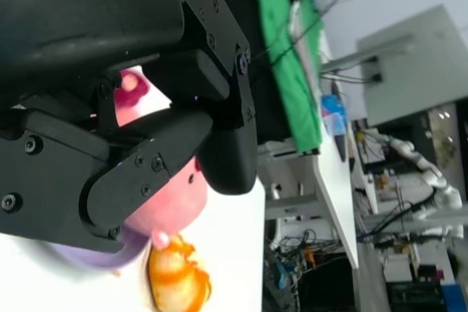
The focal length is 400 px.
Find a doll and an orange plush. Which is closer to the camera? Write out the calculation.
Doll: pixel (170, 198), depth ≈ 36.6 cm
Orange plush: pixel (177, 281), depth ≈ 44.9 cm
Depths: 36.6 < 44.9
Answer: doll
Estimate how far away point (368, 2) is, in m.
2.112
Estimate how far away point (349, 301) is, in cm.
265.0
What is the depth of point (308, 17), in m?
1.375
